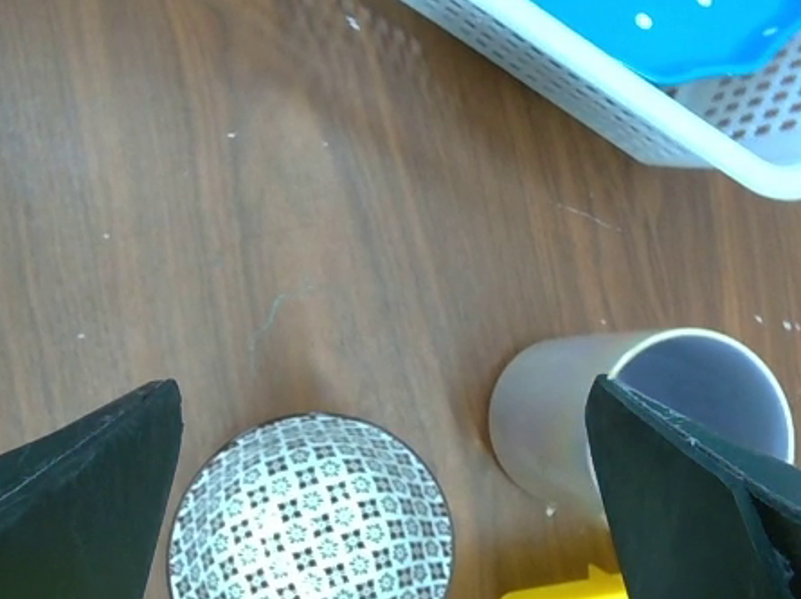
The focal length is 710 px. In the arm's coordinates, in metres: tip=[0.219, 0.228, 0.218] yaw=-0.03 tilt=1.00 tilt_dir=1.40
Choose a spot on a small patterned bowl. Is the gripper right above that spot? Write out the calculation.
Small patterned bowl: at (312, 542)
Spot straight below the gripper: (299, 389)
Offset right in the picture ≈ 0.006 m
Offset up in the picture ≈ -0.072 m
Picture right, in the arm's axes = (cos(yaw), sin(yaw)) = (cos(-0.03), sin(-0.03)) = (1.000, -0.030)
Picture up, in the arm's axes = (-sin(yaw), cos(yaw)) = (0.030, 1.000)
Move = offset right × picture right + offset up × picture up = 0.006 × (1.000, -0.030) + (-0.072) × (0.030, 1.000) = (0.004, -0.072) m
Goal = tip + move = (0.219, 0.228) + (0.004, -0.072) = (0.223, 0.156) m
Length of the move = √(0.004² + (-0.072)²) = 0.072 m
Lined up (within 0.02 m)? 0.072 ≥ 0.02, so no
